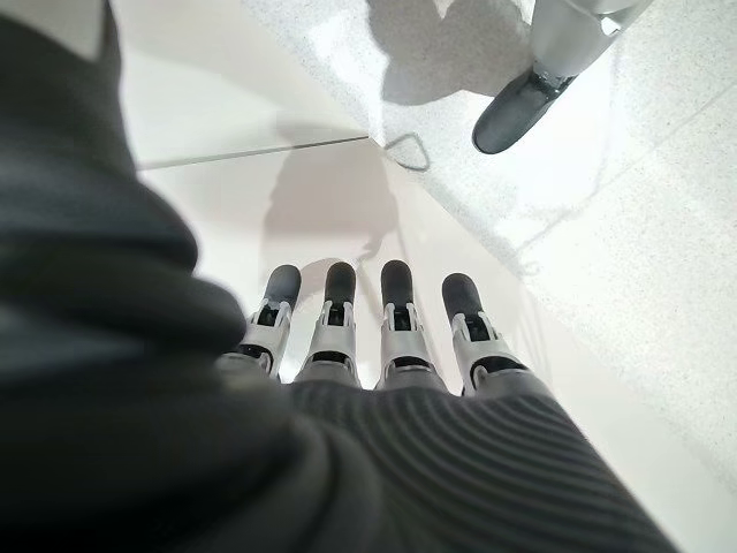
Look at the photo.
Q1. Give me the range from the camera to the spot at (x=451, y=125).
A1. 50.9 centimetres

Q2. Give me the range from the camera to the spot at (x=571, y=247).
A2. 52.9 centimetres

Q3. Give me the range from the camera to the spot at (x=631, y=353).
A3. 56.8 centimetres

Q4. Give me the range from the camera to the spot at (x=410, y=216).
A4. 38.7 centimetres

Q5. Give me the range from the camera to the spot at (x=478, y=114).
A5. 49.5 centimetres

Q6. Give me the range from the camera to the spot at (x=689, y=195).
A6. 46.3 centimetres

